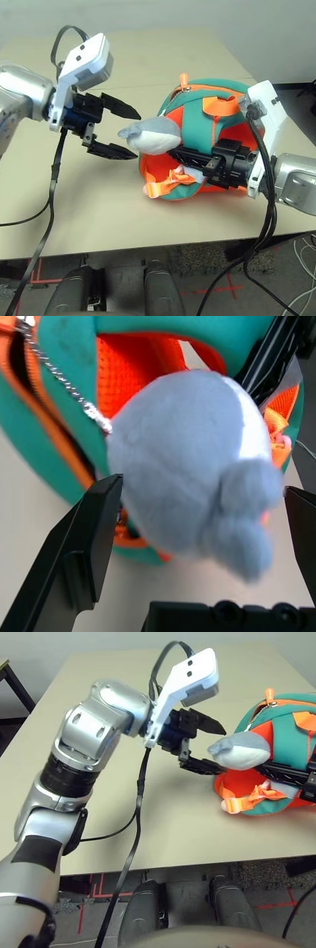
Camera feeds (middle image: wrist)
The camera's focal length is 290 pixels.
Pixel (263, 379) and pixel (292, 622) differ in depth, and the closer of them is pixel (292, 622).
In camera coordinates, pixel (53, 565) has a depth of 3.0 in.
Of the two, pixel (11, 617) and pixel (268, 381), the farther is pixel (268, 381).
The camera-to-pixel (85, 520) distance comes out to 3.6 in.
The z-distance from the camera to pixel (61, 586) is 3.0 in.
